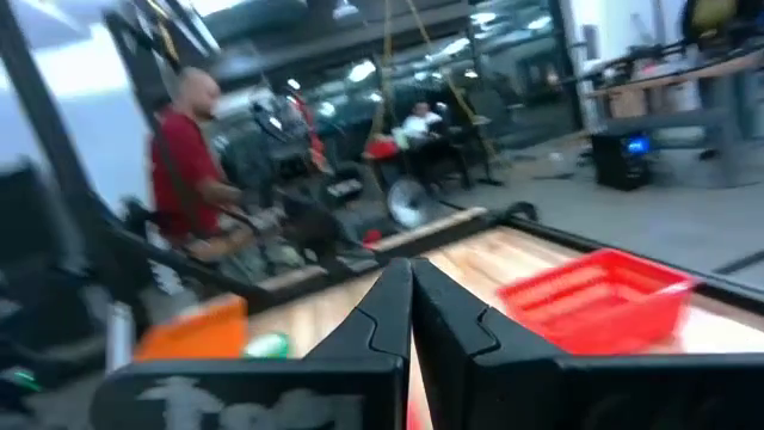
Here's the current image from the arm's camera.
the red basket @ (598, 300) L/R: right
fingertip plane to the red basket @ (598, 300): 0.29 metres
